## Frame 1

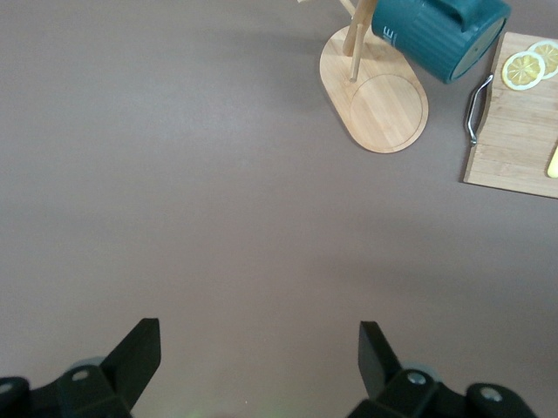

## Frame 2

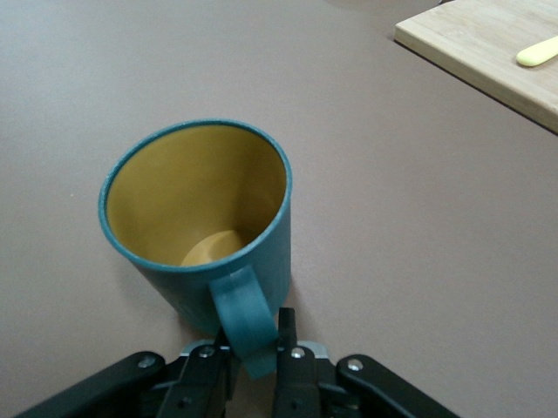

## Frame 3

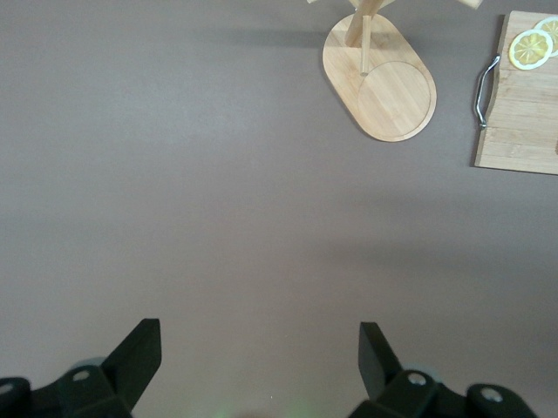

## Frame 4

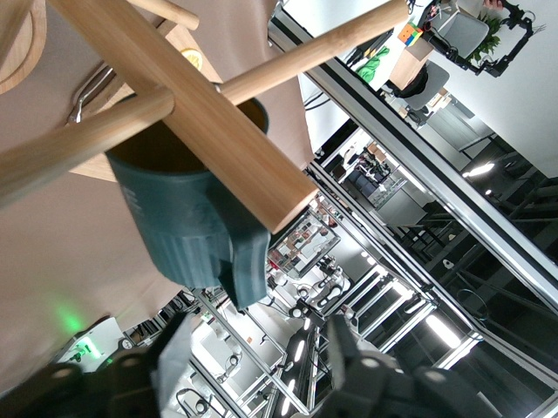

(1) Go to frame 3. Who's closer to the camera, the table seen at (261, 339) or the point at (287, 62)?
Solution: point at (287, 62)
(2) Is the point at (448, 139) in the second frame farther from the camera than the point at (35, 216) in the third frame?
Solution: No.
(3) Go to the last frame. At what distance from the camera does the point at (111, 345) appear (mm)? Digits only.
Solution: 1083
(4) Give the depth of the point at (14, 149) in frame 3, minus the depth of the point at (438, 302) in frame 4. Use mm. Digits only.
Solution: -1134
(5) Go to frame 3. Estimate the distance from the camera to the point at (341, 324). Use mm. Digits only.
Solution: 638
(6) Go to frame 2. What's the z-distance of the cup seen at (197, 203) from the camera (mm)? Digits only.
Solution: 203
